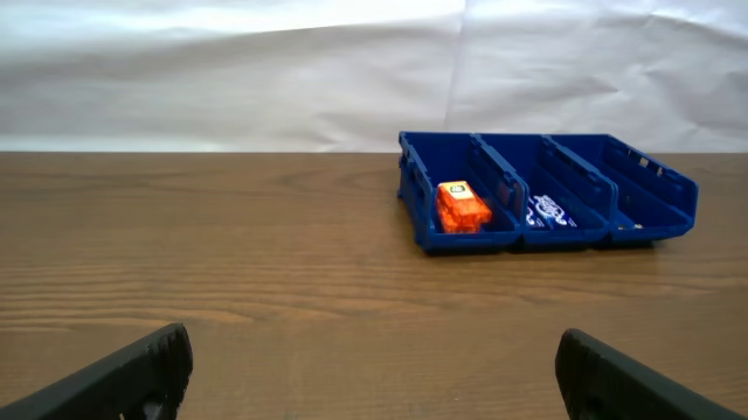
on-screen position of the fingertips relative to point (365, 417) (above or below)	above
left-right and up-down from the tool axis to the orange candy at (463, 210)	right by 3 in, then down by 4 in
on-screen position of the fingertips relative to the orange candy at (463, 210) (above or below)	below
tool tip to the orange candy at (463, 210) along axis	11 in
